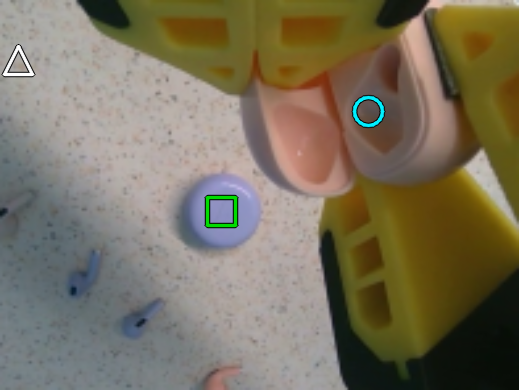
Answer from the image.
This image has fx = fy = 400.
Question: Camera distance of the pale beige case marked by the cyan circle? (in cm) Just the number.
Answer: 8

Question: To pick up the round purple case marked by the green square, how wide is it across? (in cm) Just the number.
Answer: 5

